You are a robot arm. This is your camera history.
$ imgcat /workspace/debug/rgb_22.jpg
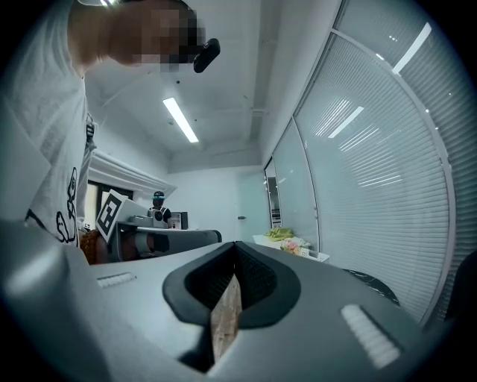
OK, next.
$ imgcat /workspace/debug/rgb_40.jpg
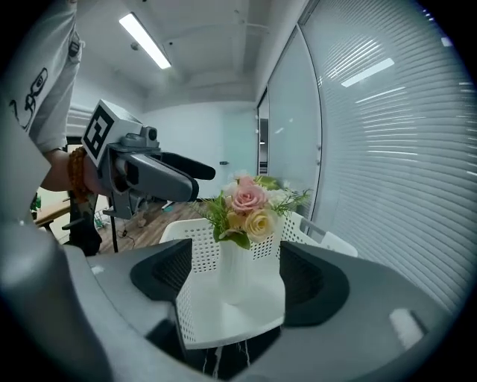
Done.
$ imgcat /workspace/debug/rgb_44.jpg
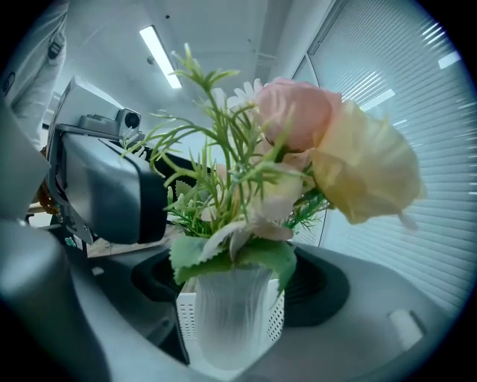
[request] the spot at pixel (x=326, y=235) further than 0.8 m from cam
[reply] No
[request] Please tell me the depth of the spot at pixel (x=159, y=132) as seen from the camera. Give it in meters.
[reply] 2.59 m
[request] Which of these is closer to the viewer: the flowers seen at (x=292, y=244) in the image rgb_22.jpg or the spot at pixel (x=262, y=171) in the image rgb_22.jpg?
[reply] The flowers seen at (x=292, y=244) in the image rgb_22.jpg
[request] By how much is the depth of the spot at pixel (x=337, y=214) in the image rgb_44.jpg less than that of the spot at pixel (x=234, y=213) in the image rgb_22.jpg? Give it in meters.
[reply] 2.72 m
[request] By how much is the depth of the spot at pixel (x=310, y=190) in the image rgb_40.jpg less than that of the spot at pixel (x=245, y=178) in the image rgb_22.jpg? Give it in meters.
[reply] 2.59 m
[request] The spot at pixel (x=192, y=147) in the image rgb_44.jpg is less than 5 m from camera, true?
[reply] Yes
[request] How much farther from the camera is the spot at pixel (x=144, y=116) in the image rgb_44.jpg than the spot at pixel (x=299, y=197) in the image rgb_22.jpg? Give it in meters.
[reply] 0.92 m
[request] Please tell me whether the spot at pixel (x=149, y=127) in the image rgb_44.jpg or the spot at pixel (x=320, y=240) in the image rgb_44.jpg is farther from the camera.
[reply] The spot at pixel (x=149, y=127) in the image rgb_44.jpg
